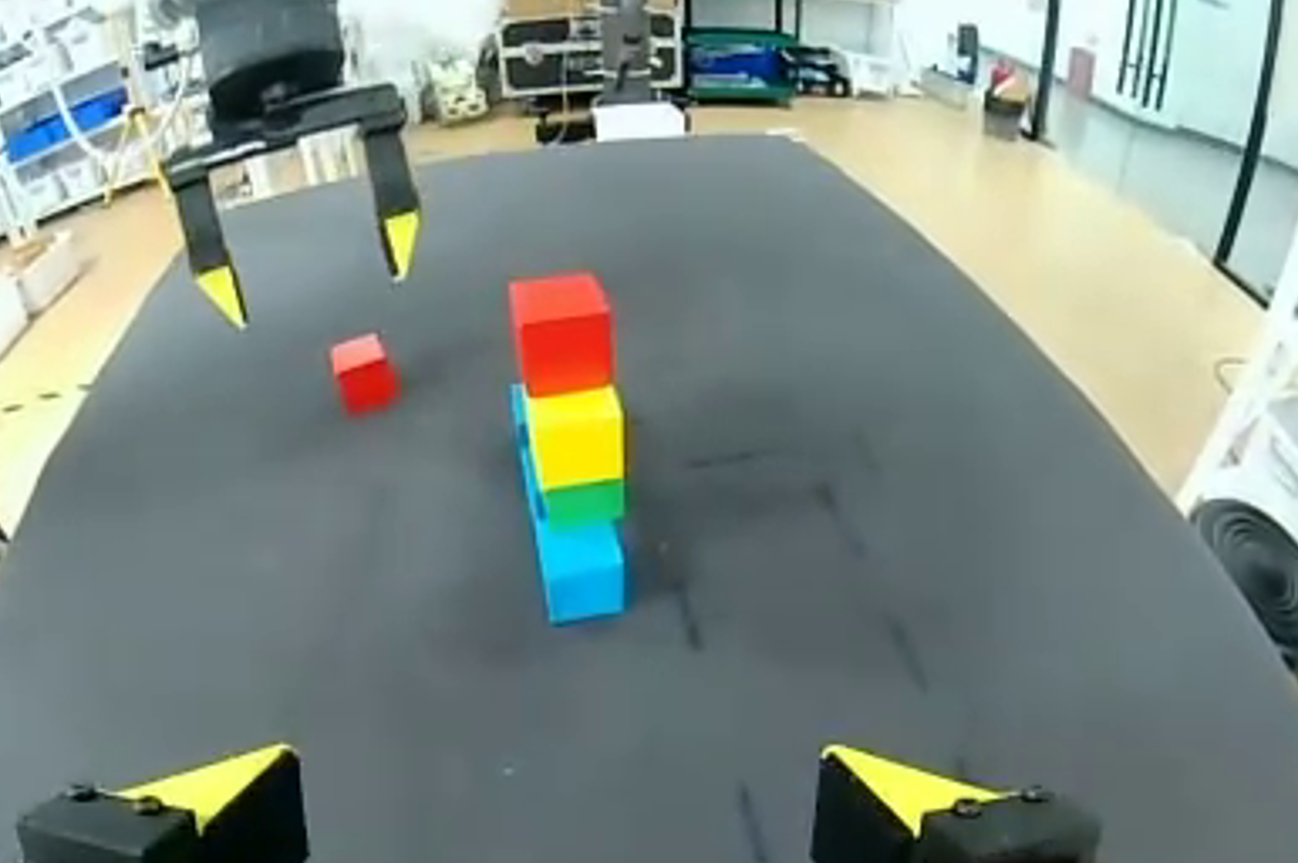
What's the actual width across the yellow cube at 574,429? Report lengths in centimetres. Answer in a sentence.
A gripper closing on the yellow cube at 574,429 needs an opening of about 2.9 cm.
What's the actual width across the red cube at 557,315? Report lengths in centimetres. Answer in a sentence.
A gripper closing on the red cube at 557,315 needs an opening of about 3.0 cm.
